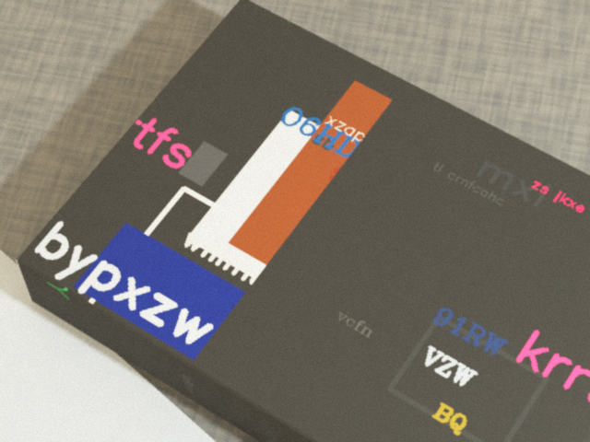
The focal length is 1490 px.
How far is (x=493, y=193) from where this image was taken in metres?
0.560

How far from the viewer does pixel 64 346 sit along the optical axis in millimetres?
568

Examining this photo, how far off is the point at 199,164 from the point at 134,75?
0.082m

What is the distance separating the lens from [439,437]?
1.674 feet

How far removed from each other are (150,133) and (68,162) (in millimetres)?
52

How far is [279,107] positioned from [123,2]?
11.2cm

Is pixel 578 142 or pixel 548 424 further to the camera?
pixel 578 142

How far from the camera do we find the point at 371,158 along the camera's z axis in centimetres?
56.9

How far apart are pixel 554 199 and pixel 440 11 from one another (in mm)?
127

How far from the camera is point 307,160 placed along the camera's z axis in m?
0.569

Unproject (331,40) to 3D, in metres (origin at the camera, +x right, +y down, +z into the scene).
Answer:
(0.016, -0.077, 0.640)

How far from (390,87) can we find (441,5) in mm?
80

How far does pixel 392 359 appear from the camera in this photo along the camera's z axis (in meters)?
0.526

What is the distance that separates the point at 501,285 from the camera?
54.0cm

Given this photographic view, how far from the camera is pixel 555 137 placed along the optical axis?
613 millimetres

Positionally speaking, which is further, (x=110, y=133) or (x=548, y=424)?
(x=110, y=133)

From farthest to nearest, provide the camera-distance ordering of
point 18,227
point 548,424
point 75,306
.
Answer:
point 18,227 → point 75,306 → point 548,424

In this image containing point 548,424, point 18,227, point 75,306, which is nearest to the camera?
point 548,424

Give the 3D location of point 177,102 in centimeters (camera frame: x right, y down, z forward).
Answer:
(-4.6, -4.6, 58.4)

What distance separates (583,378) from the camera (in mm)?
520

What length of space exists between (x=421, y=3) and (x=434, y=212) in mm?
131

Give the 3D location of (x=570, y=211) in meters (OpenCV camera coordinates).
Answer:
(0.102, -0.004, 0.555)
